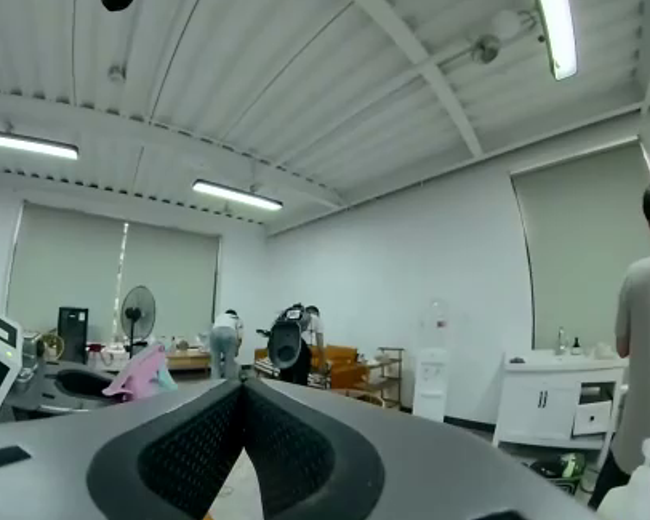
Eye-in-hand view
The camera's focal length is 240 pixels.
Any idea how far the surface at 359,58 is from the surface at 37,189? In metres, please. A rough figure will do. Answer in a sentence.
They're about 4.2 metres apart.

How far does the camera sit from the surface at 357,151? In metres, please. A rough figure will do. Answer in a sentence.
The depth is 2.5 metres.

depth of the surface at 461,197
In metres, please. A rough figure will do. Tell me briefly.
Roughly 2.6 metres.

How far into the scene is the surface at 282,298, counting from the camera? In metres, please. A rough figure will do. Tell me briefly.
Estimated at 4.3 metres.

